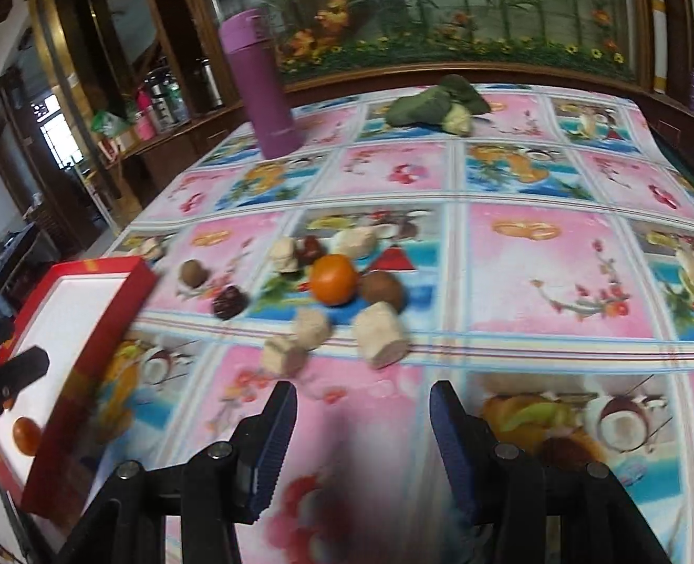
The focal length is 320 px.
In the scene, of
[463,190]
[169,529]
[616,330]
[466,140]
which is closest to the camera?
[169,529]

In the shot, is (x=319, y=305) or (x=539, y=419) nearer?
(x=539, y=419)

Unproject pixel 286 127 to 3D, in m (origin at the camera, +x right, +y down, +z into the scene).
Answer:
(-0.086, -0.219, 0.415)

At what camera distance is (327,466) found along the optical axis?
131mm

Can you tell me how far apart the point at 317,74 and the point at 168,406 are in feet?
4.418

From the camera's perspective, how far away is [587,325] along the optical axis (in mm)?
146

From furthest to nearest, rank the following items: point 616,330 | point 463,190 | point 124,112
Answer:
point 124,112 → point 463,190 → point 616,330

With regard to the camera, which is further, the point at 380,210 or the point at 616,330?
the point at 380,210

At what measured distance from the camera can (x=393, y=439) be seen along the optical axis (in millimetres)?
133

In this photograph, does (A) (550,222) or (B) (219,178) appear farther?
(B) (219,178)

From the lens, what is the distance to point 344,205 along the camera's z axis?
287 millimetres

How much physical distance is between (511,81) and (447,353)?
3.952 ft

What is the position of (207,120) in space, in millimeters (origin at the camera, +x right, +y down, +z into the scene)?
(-654, -763, 1281)

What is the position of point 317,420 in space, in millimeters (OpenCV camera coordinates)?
(-15, 68, 149)

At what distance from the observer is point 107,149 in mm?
1471

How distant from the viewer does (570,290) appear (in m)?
0.165

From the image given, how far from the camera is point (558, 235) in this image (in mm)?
201

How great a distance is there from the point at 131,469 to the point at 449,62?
1339 millimetres

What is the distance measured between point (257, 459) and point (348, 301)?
0.136m

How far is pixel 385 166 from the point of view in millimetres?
331

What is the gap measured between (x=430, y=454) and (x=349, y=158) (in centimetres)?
33.4

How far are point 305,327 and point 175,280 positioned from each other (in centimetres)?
17.3

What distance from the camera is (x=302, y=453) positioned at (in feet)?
0.452
